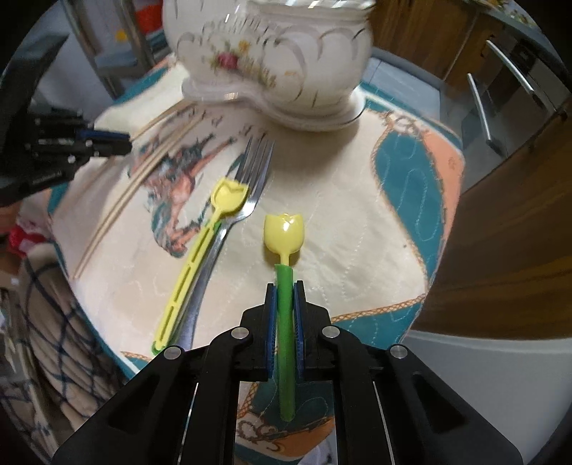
- I want to know how far the surface at (370, 352) is from the camera. (in mm) Answer in JSON.
- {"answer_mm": 69}
- How much distance separates the camera from the surface at (405, 330)? (in mm) Answer in JSON.
- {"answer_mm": 134}
- How far away does the surface at (196, 297) sit from the point where this was shot? (in mm) Answer in JSON.
- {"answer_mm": 135}
- What's the distance to the surface at (172, 169) from the camera position? (in mm) Answer in JSON.
- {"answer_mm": 165}
- Estimate depth: the surface at (343, 209). (in mm) Answer in JSON.
- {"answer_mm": 156}
